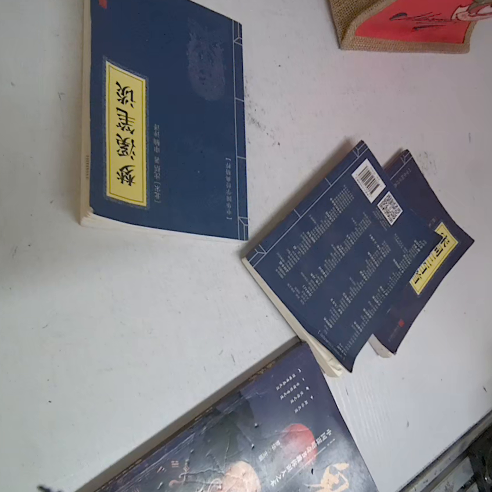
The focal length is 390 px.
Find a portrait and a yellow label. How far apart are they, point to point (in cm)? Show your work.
Portrait: pixel (221, 489), depth ≈ 28.4 cm
Yellow label: pixel (126, 135), depth ≈ 27.6 cm
Difference in the image plane ≈ 24.9 cm
Depth difference = 28.4 - 27.6 = 0.8 cm
Distance = √(difference in the image plane² + depth difference²) = √(24.9² + 0.8²) = 24.9 cm
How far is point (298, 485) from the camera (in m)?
0.31
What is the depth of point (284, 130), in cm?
36.8
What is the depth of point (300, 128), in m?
0.38
